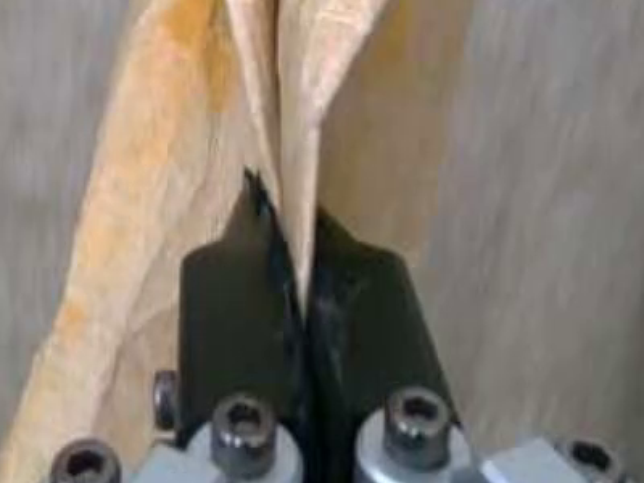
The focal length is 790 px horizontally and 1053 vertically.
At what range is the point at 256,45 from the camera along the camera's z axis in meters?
0.123

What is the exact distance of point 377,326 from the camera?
10.6 cm

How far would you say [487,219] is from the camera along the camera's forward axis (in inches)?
13.34

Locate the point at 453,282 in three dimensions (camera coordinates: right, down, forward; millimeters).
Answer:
(51, 12, 328)

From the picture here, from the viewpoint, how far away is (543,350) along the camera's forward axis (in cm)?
32.0

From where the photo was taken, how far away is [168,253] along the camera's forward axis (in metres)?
0.131

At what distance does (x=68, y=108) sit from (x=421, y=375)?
284 millimetres

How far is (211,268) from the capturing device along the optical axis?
0.112 meters

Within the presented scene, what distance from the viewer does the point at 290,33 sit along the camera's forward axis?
11.7cm

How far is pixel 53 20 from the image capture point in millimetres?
365

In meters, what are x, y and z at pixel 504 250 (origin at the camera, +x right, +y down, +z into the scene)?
(0.073, 0.002, 0.334)

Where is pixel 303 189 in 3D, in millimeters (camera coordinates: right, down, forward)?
(-3, -6, 112)

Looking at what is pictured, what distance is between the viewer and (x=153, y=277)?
130 millimetres

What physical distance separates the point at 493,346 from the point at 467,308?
0.015 metres

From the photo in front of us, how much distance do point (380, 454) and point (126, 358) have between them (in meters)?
0.055
